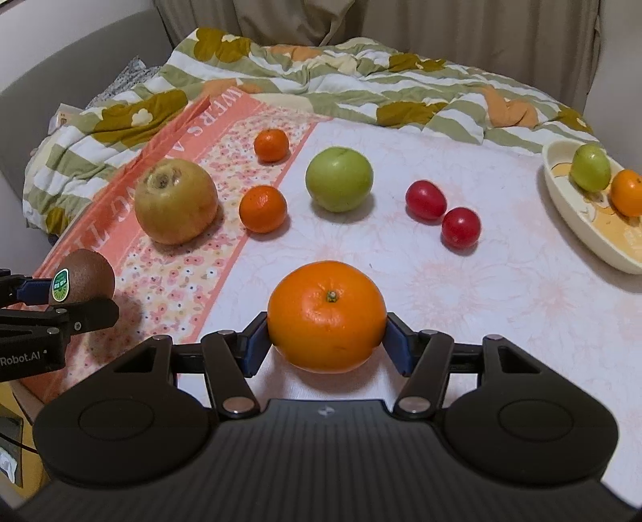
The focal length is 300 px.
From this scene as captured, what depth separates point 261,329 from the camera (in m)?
0.120

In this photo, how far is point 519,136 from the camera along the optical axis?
0.656 m

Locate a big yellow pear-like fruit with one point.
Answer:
[174, 204]

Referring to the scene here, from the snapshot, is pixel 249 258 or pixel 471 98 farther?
pixel 471 98

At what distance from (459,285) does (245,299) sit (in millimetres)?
149

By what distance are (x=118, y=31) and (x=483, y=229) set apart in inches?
62.90

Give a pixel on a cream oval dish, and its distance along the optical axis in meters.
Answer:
(582, 237), 0.193 meters

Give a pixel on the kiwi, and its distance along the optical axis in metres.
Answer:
(86,272), 0.141 metres

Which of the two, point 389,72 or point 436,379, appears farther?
point 389,72

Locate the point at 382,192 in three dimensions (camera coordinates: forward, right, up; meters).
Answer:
(0.256, 0.051, 0.048)

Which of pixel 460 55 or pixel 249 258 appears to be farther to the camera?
pixel 460 55

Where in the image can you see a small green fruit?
(589, 167)

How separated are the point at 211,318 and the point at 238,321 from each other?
0.067ft

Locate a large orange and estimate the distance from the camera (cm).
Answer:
(326, 313), 11.4 cm

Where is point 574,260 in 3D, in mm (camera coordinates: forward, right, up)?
(197, 221, -12)

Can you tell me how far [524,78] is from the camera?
101.0 cm

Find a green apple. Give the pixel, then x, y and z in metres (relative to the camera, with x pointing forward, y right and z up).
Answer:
(339, 178), at (0.215, 0.011, 0.050)

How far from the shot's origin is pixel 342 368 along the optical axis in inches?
4.54

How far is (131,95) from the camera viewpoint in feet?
2.573

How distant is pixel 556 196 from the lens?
0.214 meters

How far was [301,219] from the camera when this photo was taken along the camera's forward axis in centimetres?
24.2

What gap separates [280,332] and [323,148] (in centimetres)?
23.2

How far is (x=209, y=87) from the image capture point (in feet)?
2.599
